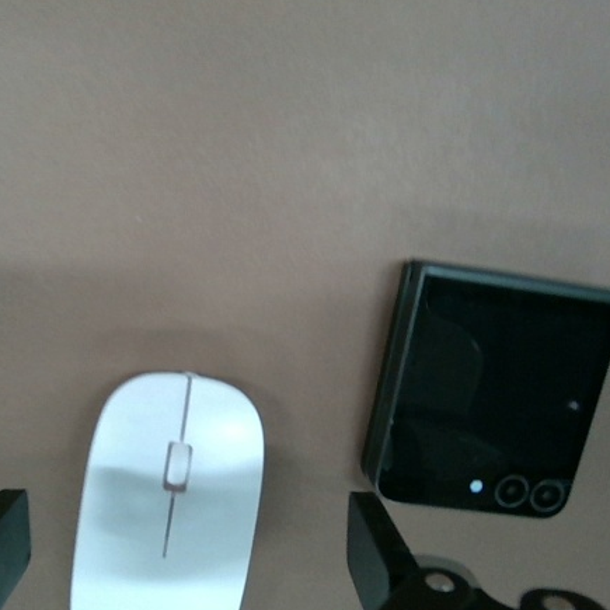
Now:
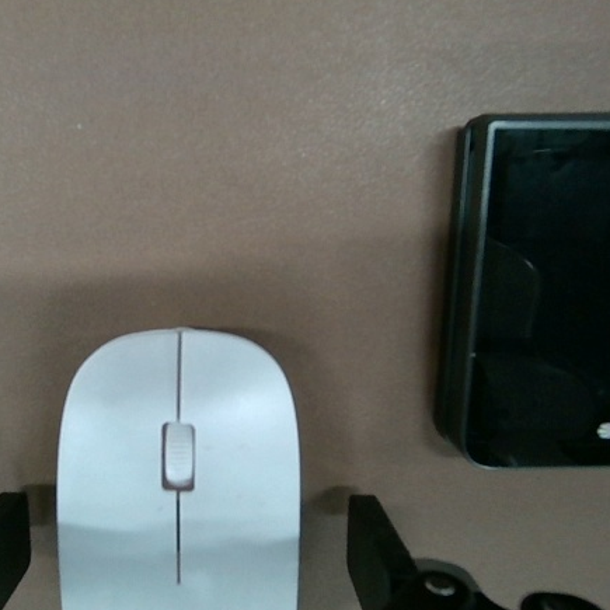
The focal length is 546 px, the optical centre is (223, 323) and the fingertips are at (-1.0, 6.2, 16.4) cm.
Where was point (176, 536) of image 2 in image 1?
[167, 523]
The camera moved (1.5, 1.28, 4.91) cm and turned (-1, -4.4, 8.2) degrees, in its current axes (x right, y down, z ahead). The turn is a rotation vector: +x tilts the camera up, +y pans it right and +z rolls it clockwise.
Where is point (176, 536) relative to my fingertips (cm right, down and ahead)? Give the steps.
Match in image 1: (167, 523)
Lens distortion: small
Without the rotation = (167, 523) rotated by (1, 4.4, -8.2) degrees = (237, 515)
Shift in x = 237 - 176 = 61 px
Pixels from centre = 237 - 223 = 14 px
Depth = (focal length * move right - pixels from centre * move ahead) / shift = (546 * 1.5 - 14 * 4.91) / 61 = (819 - 68.74) / 61 = 750.26 / 61 = 12.3 cm
Right of the camera = (x - centre x) * depth / focal length = (176 - 223) * 12.3 / 546 = -1.1 cm
Down from the camera = (y - centre y) * depth / focal length = (536 - 323) * 12.3 / 546 = 4.8 cm
From the fingertips = (right, down, depth) - fingertips = (-1.1, 4.8, 12.3) - (-1.0, 6.2, 16.4) = (-0.1, -1.4, -4.1) cm
If I closed now, would that point be between the fingertips? maybe
